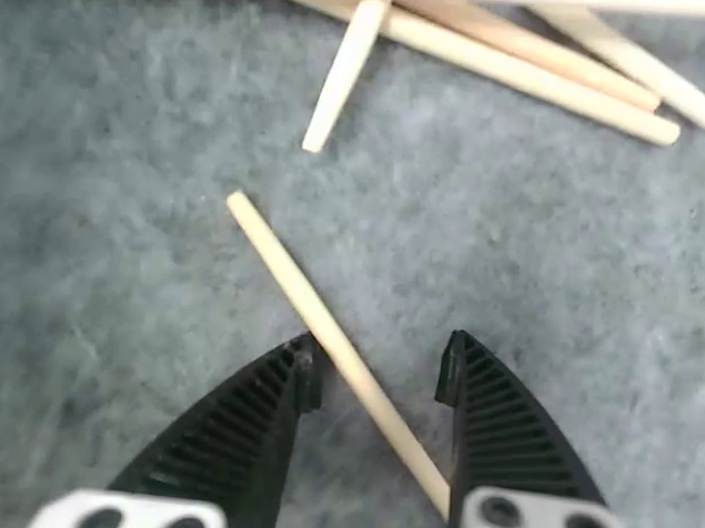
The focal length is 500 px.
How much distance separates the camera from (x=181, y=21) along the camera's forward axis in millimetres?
100

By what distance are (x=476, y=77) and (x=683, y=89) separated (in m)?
0.051

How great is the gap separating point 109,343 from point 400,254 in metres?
0.067

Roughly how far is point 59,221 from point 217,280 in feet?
0.109

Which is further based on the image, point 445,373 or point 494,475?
point 445,373

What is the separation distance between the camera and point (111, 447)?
11.5 centimetres

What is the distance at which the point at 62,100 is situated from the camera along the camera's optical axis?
0.100m

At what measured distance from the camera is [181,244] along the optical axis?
0.358 ft

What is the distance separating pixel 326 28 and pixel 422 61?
0.022 metres

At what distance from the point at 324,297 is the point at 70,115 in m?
0.064

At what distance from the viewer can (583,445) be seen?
0.137 metres

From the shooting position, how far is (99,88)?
0.330 ft

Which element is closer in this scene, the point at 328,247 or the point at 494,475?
the point at 494,475

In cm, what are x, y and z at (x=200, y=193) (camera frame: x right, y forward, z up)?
(-3.2, 10.8, 1.5)

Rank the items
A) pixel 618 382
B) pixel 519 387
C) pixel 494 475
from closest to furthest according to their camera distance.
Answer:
pixel 494 475 < pixel 519 387 < pixel 618 382

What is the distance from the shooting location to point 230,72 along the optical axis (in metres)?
0.104

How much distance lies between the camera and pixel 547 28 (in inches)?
4.45

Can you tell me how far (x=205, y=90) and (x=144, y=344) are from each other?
0.056 m

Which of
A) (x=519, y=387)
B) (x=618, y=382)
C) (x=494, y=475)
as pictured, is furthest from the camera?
(x=618, y=382)

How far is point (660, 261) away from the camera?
0.423ft

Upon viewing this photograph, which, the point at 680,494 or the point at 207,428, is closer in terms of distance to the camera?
the point at 207,428

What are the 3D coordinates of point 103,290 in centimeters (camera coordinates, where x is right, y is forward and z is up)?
(-5.3, 10.9, -0.6)

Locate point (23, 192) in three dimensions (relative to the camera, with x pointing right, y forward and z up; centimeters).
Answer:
(-6.6, 10.2, 1.4)
